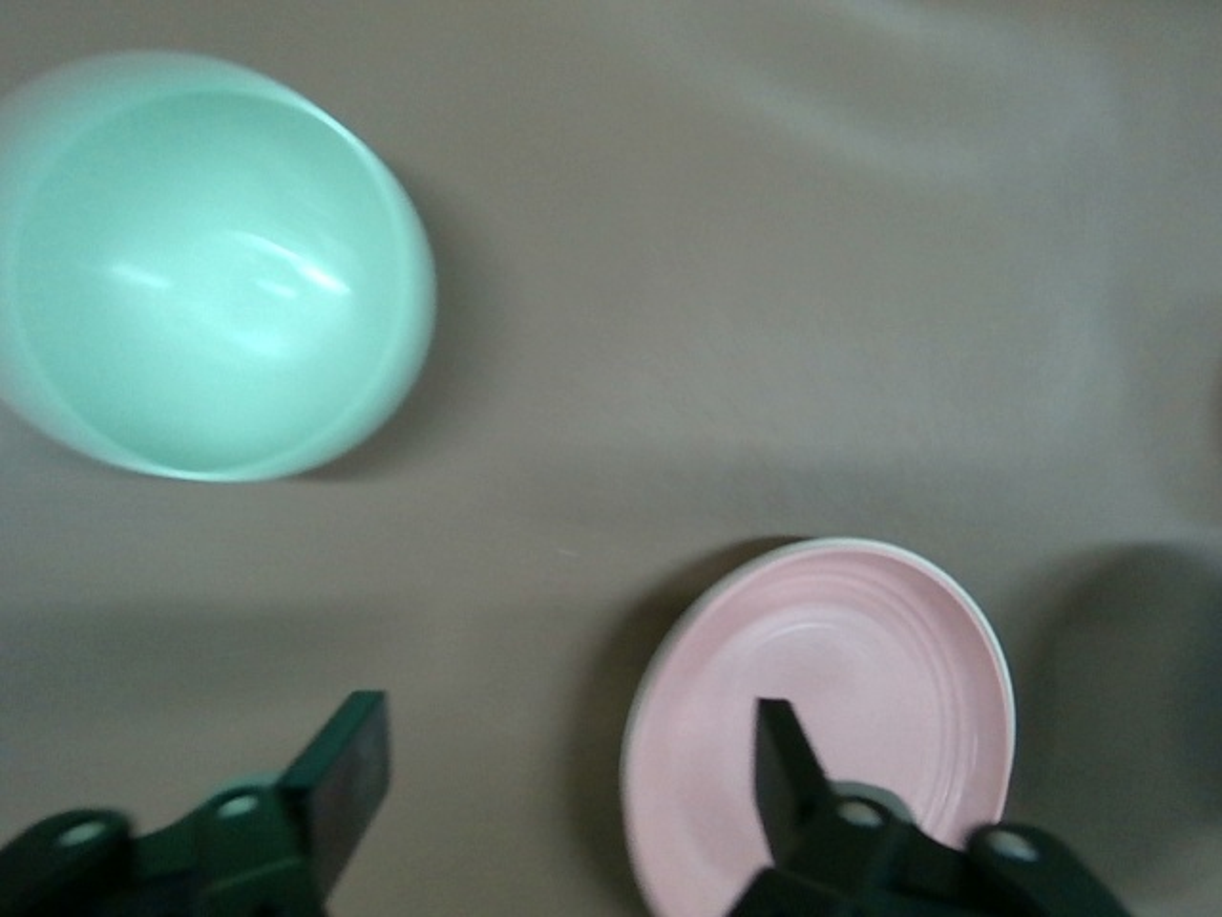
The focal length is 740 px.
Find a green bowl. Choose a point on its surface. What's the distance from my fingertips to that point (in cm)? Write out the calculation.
Where the fingertips would meet: at (570, 746), depth: about 16.4 cm
Green bowl: at (218, 285), depth: about 28.2 cm
Forward = object depth - fingertip depth = 28.2 - 16.4 = 11.8 cm
Right of the fingertips: about -14.2 cm
Down from the fingertips: about -13.2 cm
Distance = sqrt(forward^2 + right^2 + down^2) = sqrt(11.8^2 + (-14.2)^2 + (-13.2)^2) = 22.7 cm
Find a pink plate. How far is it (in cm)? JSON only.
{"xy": [850, 629], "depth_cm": 34.2}
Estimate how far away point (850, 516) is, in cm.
35.7
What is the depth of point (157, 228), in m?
0.272
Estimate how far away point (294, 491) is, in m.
0.296
